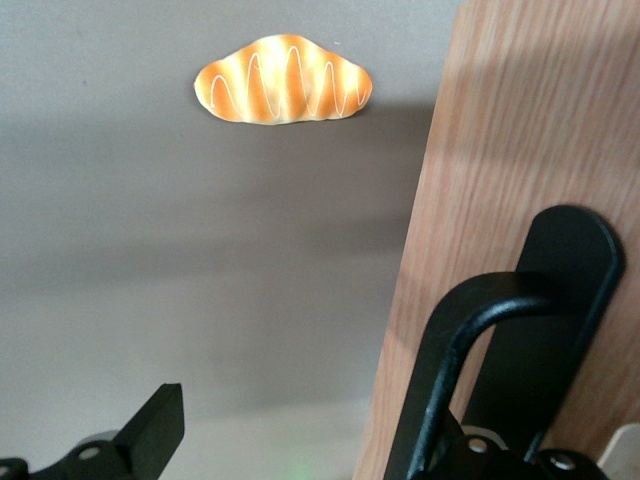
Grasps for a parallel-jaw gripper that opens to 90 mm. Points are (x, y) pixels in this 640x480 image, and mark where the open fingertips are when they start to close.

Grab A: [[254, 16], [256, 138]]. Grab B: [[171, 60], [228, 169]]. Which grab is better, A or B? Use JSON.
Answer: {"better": "A", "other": "slips"}

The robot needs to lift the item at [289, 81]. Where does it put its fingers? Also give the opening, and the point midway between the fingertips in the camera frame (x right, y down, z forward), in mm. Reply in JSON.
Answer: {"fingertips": [[280, 19], [290, 134]], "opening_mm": 84, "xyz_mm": [-30, -130, 305]}

